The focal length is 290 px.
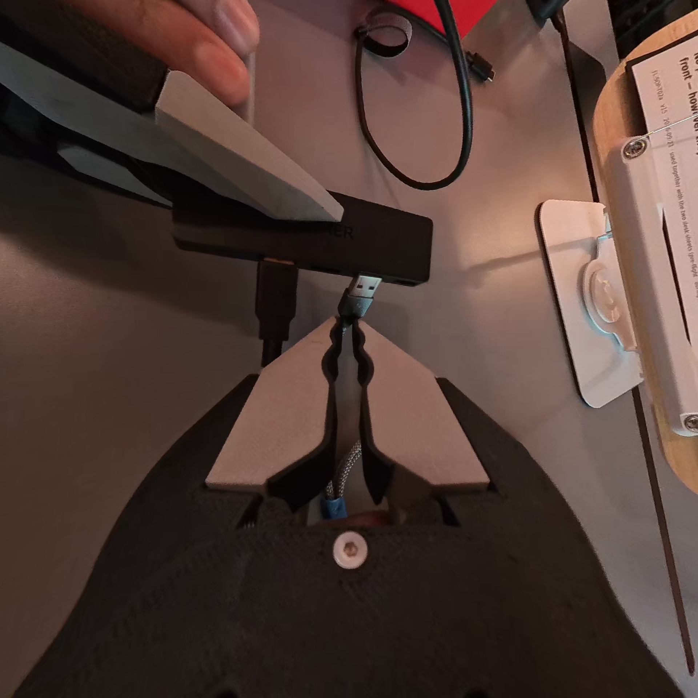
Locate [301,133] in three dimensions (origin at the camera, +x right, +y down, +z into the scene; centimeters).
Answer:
(-3.0, -13.9, 19.0)

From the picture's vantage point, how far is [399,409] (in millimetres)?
83

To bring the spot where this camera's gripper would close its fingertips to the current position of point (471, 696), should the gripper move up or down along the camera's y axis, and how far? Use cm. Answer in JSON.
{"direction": "down", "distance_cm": 5.8}

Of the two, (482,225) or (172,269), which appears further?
(482,225)

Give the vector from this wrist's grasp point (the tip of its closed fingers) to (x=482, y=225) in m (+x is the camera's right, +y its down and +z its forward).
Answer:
(0.121, -0.096, 0.110)

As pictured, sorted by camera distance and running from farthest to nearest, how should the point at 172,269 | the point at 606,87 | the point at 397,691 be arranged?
the point at 606,87, the point at 172,269, the point at 397,691

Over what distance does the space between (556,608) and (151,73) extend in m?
0.136

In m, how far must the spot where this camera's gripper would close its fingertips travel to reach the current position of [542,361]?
0.227

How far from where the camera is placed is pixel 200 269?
15.3cm

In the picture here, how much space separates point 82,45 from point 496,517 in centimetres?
13.5

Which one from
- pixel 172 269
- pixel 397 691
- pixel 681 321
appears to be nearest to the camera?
pixel 397 691

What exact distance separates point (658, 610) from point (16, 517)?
563mm

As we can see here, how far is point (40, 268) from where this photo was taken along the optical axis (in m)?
0.124

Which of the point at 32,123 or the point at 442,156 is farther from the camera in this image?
the point at 442,156

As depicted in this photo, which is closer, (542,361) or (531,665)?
(531,665)

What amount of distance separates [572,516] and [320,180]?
0.207m

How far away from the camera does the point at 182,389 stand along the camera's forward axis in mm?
144

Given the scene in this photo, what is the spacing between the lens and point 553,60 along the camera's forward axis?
35.9 centimetres

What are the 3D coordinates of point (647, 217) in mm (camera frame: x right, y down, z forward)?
(200, -88, 197)

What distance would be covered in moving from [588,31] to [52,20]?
2.168 ft

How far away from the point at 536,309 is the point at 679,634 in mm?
422

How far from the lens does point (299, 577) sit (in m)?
0.046

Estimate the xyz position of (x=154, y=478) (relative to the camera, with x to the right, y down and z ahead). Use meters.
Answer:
(-0.043, 0.029, 0.065)

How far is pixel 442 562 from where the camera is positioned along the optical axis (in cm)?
4.8

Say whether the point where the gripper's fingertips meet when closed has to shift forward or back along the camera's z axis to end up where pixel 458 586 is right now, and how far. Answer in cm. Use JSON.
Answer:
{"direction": "back", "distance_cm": 10.7}

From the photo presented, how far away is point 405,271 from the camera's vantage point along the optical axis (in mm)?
134

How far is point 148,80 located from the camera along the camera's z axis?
0.072m
